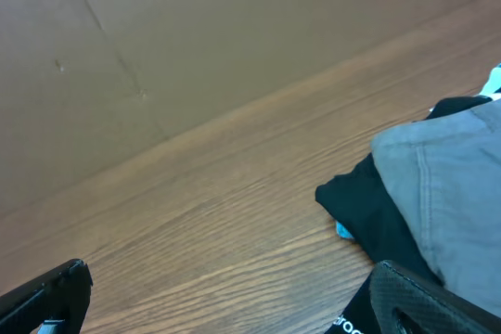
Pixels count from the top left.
**distance from camera to the grey garment near (x=465, y=176)? Roughly is fine.**
approx. 0.24 m

**does the gripper need to shift right to line up with the grey garment near (x=465, y=176)
(yes/no)**
yes

